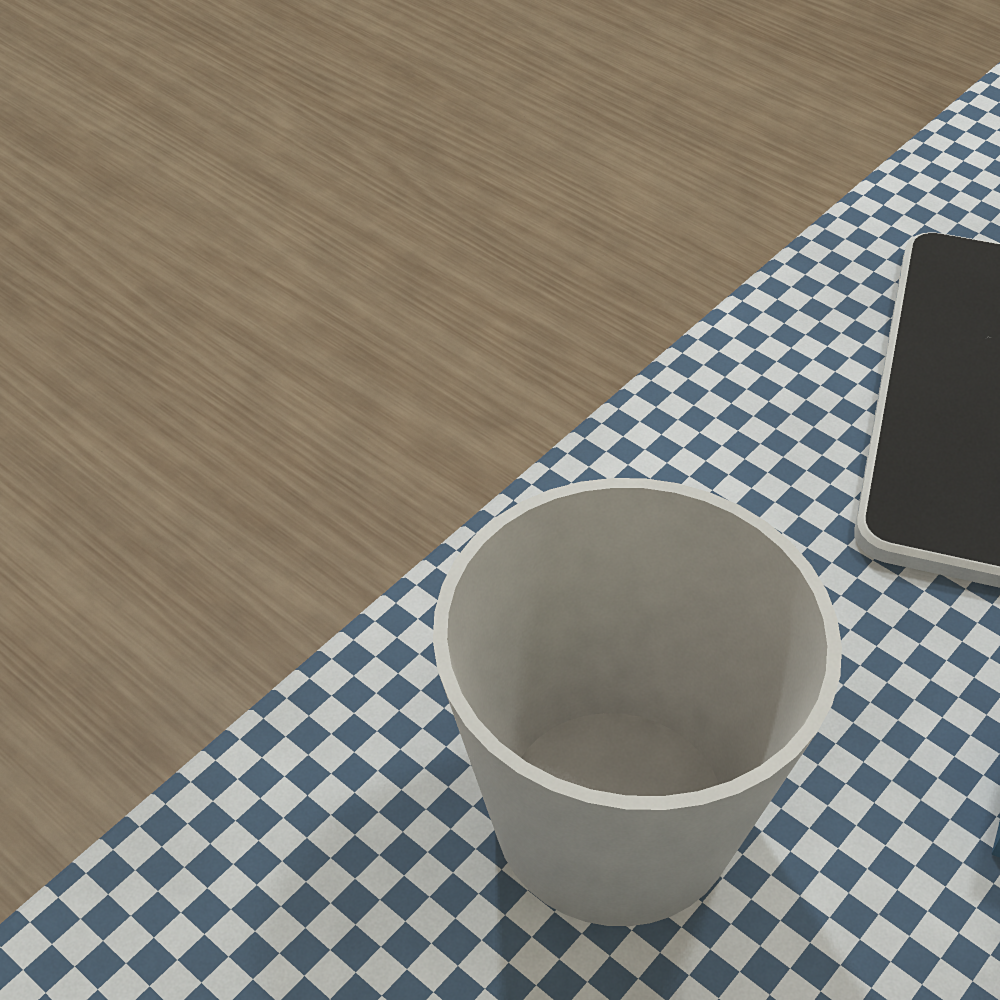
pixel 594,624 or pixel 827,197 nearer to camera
Pixel 594,624 is closer to the camera.
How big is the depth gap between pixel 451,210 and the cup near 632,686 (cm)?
Approximately 151.2 cm.
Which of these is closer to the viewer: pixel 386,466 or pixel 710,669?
Pixel 710,669, I think.
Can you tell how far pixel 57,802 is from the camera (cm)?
The camera is 134.0 cm from pixel 57,802.
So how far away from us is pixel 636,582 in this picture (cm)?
Maybe 36.0 cm.
